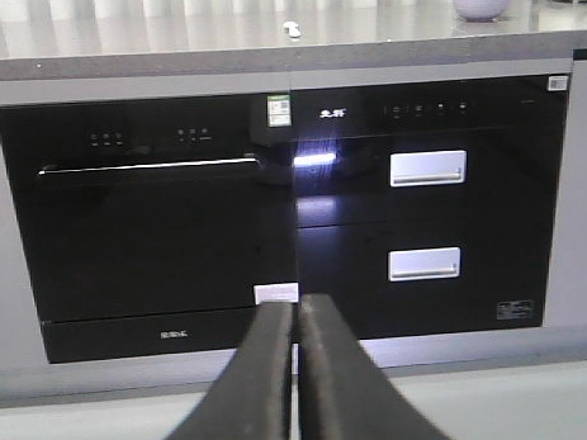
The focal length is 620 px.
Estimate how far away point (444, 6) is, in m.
1.679
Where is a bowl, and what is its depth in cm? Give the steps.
Pixel: (481, 5)
Edges: (454, 6), (507, 6)
Apparent size = 507 - 454 = 53 px
True size ≈ 11.3 cm
Distance = focal length × true size / apparent size = 620 × 11.3 / 53 = 132.2 cm
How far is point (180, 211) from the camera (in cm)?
132.6
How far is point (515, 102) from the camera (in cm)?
130.5
